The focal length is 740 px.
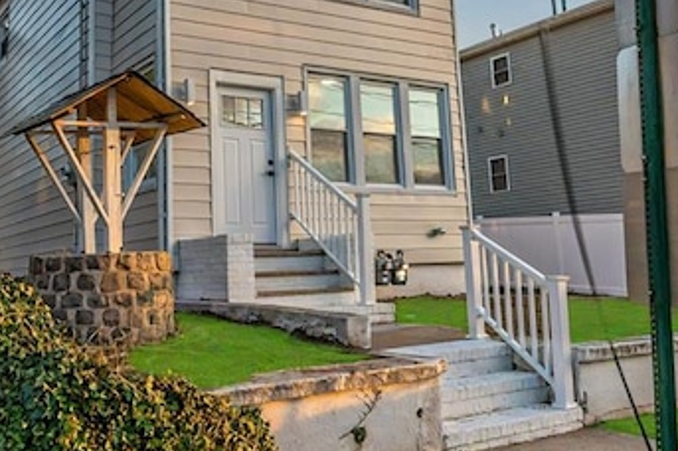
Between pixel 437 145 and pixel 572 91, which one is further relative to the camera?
pixel 572 91

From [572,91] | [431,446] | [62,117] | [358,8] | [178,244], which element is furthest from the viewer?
[572,91]

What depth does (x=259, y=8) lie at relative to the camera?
910cm

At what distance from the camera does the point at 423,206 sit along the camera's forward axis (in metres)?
10.4

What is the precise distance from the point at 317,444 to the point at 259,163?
495 cm

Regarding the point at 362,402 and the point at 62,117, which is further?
the point at 62,117

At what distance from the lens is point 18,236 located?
11982 millimetres

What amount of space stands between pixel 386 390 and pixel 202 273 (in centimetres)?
343

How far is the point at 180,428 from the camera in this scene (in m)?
3.66

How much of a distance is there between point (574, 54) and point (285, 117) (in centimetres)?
1136

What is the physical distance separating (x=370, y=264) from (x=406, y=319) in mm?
744

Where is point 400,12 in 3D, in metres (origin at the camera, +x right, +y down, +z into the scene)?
(0.87, -3.02, 10.50)

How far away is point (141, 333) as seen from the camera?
5856 millimetres

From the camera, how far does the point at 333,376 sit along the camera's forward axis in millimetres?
4549

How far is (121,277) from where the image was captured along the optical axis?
5.86 meters

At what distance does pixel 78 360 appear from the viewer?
3581mm

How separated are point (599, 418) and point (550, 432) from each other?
2.23 feet

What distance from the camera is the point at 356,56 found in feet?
32.6

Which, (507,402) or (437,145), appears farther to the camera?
(437,145)

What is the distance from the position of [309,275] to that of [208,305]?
1.37 meters

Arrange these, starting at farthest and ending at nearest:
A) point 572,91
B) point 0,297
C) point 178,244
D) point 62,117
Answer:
point 572,91 → point 178,244 → point 62,117 → point 0,297

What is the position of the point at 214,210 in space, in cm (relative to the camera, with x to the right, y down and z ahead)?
(-143, -17, 845)

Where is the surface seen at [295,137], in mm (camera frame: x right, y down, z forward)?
(-546, -1100, 9214)
